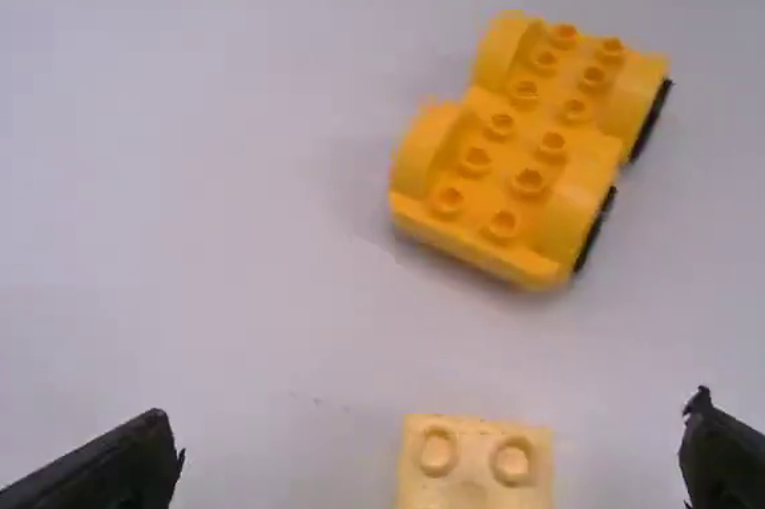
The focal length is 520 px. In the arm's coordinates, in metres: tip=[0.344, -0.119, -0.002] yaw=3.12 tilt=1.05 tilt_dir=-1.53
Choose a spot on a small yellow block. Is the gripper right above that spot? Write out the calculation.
Small yellow block: pixel (472, 496)
Where the gripper would land: (438, 455)
Error right in the picture ~ 0.007 m
Error up in the picture ~ -0.008 m
Picture right, in the arm's axes = (cos(yaw), sin(yaw)) = (cos(3.12), sin(3.12)) = (-1.000, 0.022)
Picture up, in the arm's axes = (-sin(yaw), cos(yaw)) = (-0.022, -1.000)
Move = error right * picture right + error up * picture up = 0.007 * (-1.000, 0.022) + (-0.008) * (-0.022, -1.000) = (-0.007, 0.008) m
Goal = tip + move = (0.344, -0.119) + (-0.007, 0.008) = (0.337, -0.111) m
Distance to move = sqrt((-0.007)**2 + 0.008**2) = 0.011 m
Lined up (within 0.02 m)? 0.011 < 0.02, so yes
